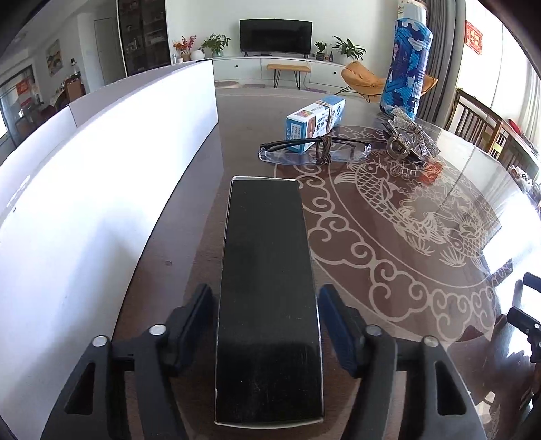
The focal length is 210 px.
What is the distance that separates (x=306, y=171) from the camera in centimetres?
21.0

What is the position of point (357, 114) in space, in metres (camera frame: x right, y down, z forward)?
(0.171, -0.208, 0.354)

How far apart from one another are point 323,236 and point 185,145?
0.16 meters

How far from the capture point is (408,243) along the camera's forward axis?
154 millimetres

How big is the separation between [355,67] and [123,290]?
2339mm

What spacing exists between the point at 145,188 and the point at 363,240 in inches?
6.75

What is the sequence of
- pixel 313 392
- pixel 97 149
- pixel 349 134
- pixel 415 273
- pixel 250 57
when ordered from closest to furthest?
pixel 313 392, pixel 97 149, pixel 415 273, pixel 349 134, pixel 250 57

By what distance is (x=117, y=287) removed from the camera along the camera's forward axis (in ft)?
0.35

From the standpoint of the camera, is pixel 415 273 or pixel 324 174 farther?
pixel 324 174

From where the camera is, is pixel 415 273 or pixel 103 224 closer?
pixel 103 224

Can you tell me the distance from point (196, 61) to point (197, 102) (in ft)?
0.23

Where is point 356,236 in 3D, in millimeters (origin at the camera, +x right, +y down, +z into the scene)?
(68, 12, 157)

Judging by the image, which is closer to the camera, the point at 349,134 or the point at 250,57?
the point at 349,134

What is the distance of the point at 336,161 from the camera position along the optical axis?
223 mm

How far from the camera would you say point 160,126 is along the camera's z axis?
0.475 feet

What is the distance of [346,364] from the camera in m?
0.07

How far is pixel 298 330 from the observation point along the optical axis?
8.2 centimetres

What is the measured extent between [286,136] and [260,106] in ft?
0.55

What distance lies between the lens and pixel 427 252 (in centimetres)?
14.8

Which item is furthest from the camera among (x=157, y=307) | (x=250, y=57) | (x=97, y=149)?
(x=250, y=57)

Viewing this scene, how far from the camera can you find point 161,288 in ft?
0.40

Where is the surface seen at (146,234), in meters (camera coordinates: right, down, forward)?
(-0.096, 0.010, 0.145)
